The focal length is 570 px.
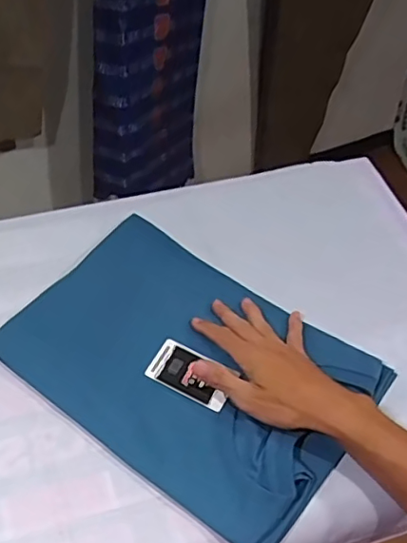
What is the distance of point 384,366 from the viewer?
23.58 inches

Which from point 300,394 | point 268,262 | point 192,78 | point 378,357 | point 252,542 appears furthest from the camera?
point 192,78

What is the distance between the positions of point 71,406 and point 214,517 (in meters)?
0.17

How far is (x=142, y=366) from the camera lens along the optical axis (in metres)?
0.57

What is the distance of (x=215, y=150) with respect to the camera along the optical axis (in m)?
1.96

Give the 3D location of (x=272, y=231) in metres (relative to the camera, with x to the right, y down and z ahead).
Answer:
(0.082, -0.046, 0.724)

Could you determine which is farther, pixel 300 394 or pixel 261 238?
pixel 261 238

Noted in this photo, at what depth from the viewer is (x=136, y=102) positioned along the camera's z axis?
1596 millimetres

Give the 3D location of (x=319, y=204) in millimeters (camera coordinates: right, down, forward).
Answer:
(142, -79, 756)

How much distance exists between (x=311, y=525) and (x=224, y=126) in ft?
5.22

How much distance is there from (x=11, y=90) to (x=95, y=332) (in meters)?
1.14

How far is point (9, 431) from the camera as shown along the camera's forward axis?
521mm

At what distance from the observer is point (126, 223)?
27.35 inches

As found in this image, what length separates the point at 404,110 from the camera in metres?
2.40

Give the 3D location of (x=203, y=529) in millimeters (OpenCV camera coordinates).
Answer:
(2, 223, 471)

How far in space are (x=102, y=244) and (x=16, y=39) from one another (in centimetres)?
99.1

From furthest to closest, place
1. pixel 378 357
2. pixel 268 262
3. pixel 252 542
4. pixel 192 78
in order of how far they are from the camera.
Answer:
1. pixel 192 78
2. pixel 268 262
3. pixel 378 357
4. pixel 252 542

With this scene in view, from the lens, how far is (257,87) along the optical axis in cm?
196.1

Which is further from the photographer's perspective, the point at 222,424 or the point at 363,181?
the point at 363,181

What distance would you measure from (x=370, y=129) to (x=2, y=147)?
1.40 meters

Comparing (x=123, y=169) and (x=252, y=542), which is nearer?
(x=252, y=542)

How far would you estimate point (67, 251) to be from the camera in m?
0.67

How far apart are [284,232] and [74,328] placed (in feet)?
0.95
